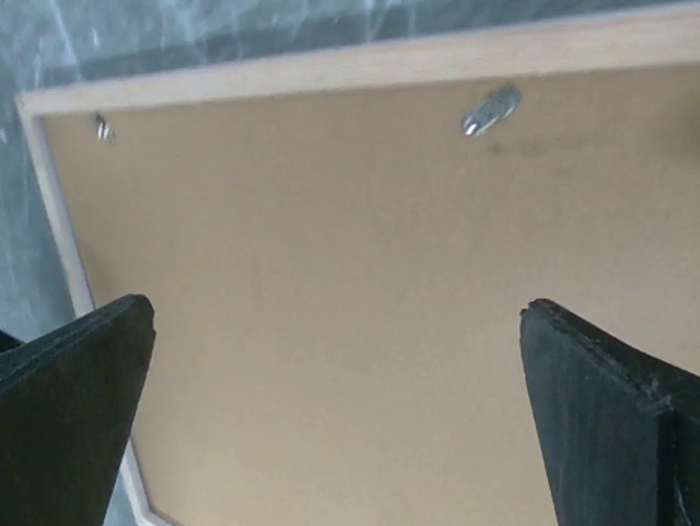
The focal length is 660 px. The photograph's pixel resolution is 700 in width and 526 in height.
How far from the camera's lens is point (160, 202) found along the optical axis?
1.251 ft

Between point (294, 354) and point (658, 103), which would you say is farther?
point (294, 354)

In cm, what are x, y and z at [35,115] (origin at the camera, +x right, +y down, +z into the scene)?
(-21.9, -10.3, 45.2)

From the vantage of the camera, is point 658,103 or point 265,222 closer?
point 658,103

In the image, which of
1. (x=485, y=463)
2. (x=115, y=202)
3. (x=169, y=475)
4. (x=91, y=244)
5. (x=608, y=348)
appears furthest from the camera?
(x=169, y=475)

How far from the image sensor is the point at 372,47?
246 millimetres

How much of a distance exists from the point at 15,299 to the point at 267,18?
44.4 cm

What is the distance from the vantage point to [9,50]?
1.471 ft

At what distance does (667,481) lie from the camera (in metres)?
0.08

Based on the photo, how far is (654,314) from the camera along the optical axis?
20.9 centimetres

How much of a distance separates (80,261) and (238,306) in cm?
18.1

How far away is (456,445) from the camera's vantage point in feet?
0.95

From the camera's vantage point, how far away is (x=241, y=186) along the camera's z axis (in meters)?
0.33

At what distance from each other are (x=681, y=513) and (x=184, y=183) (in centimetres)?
31.9

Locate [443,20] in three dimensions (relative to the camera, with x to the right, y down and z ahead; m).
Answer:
(0.032, -0.084, 0.222)

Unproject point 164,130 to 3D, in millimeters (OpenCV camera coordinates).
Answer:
(-101, -72, 353)

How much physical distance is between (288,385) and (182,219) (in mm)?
111

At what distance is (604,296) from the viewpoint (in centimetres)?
21.8

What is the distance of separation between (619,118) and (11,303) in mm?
584

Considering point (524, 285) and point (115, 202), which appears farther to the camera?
point (115, 202)

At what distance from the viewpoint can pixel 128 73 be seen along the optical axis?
0.36 m

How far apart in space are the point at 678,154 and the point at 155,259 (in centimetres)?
31.0

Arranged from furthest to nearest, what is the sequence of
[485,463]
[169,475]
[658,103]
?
[169,475] > [485,463] > [658,103]
